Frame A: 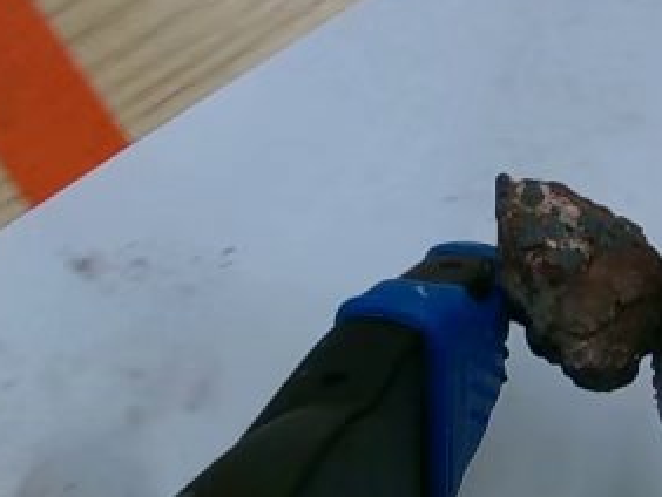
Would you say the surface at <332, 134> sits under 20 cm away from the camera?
yes
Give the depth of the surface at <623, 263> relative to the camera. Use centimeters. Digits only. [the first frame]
13.0
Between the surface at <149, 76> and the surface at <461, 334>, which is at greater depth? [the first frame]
surface at <149, 76>
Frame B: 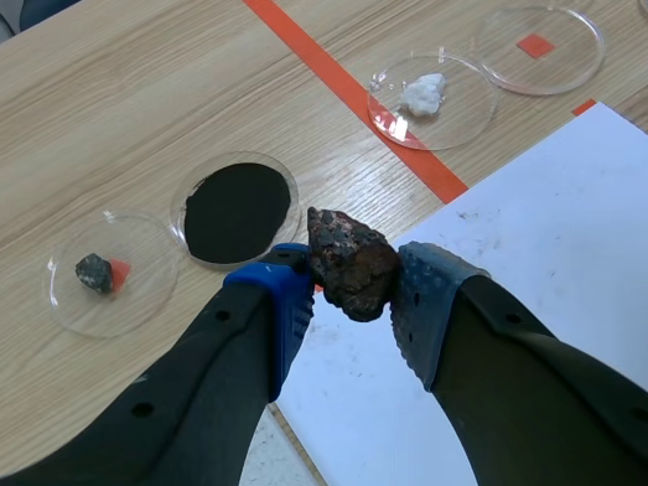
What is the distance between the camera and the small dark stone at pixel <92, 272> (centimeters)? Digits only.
30.0
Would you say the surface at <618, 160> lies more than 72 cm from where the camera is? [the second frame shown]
no
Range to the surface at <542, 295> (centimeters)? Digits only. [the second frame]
28.2
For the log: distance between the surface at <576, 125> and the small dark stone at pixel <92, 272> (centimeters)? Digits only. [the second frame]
33.3
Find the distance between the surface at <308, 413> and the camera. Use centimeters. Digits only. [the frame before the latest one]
9.9
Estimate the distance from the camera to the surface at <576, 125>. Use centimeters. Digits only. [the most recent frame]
33.7
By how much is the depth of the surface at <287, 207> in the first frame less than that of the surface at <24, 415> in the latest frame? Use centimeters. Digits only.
11.8
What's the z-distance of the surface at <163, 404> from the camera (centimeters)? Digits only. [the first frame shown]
16.2
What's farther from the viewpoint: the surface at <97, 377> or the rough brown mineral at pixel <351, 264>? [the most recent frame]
surface at <97, 377>
